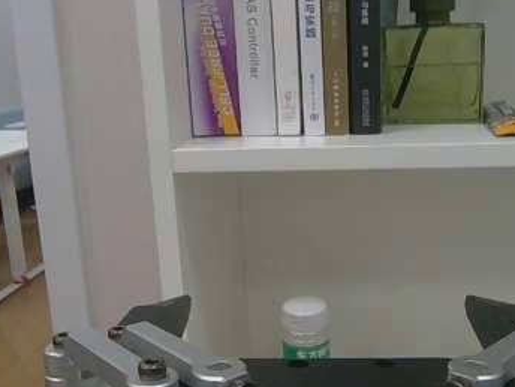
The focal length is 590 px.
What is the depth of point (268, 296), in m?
0.73
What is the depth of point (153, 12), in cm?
43.1
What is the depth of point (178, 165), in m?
0.45
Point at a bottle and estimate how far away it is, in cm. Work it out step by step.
Pixel: (304, 317)
Edge pixels: (283, 328), (327, 328)
Size in the image = 327 − 283 = 44 px
True size ≈ 3.7 cm
Depth = focal length × true size / size in the image = 590 × 3.7 / 44 = 49.6 cm
